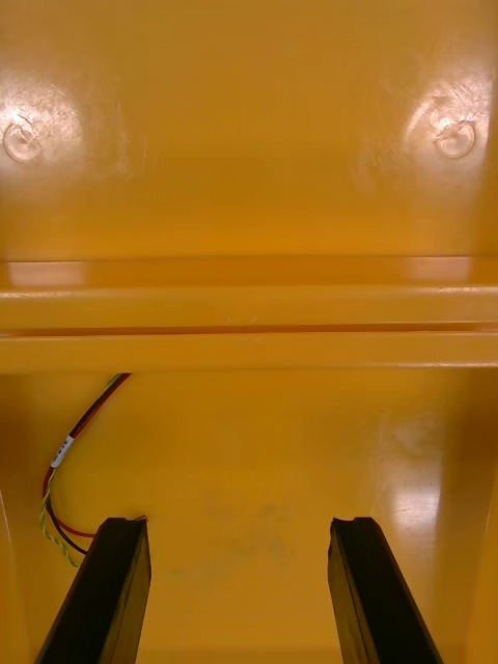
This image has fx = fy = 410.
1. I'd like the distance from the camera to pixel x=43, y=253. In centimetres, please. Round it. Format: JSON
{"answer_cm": 21}
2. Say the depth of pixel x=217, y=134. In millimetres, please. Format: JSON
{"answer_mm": 196}
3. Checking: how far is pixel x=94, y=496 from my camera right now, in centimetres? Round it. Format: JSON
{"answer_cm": 25}
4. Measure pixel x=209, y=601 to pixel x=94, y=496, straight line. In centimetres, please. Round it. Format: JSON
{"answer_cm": 11}
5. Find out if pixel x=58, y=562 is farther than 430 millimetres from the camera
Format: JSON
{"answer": false}
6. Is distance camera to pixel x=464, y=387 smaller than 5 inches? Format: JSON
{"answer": false}
